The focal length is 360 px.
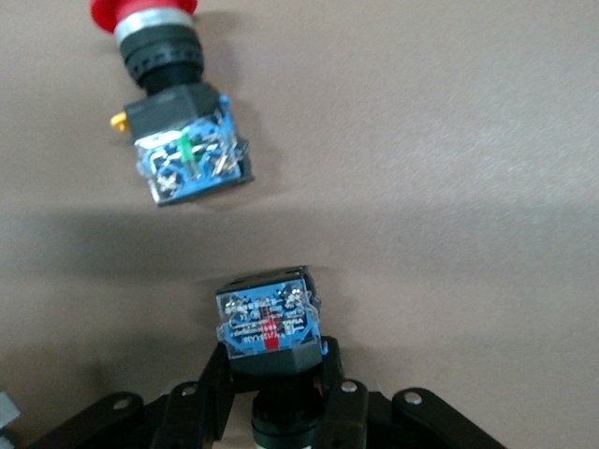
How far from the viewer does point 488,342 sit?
0.499 feet

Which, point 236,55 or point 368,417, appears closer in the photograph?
point 368,417

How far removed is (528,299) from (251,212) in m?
0.12

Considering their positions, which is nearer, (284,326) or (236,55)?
(284,326)

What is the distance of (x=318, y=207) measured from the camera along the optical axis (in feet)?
0.51

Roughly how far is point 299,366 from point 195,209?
0.08 m

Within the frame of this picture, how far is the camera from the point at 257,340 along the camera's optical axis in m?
0.13

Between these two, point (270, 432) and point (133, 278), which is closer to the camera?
point (270, 432)

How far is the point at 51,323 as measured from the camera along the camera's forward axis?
168 mm

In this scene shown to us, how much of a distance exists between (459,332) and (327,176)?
8.7cm

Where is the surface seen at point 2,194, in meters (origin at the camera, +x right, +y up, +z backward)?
(-0.138, 0.015, -0.166)

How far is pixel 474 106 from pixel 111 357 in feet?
0.64

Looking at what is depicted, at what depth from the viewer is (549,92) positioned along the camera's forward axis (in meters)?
0.14

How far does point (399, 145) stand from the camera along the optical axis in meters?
0.15

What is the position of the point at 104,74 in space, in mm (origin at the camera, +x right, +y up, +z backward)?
(-87, 67, -158)

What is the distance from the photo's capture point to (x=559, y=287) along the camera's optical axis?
0.486ft

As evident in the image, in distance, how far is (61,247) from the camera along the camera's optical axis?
165 mm

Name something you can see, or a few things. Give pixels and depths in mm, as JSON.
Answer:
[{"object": "black-blue-bodied button", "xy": [267, 325], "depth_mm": 133}]
